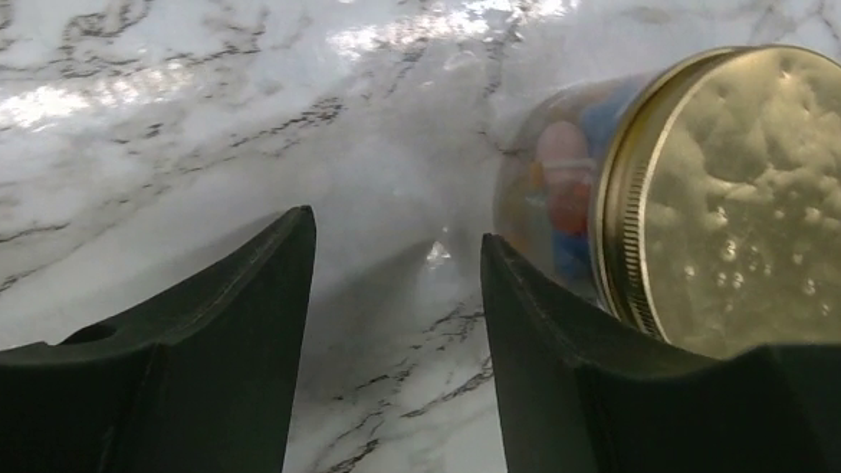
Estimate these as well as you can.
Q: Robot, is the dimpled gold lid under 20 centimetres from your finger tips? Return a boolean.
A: true
